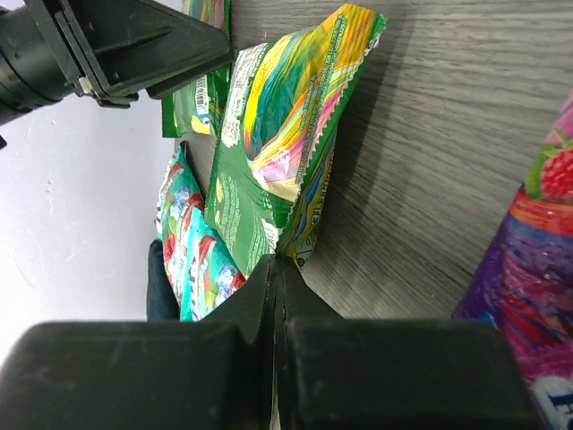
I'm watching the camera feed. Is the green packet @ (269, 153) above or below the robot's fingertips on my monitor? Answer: above
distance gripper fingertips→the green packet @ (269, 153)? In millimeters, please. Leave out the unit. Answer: 45
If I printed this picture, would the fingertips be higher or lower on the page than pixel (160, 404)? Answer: higher
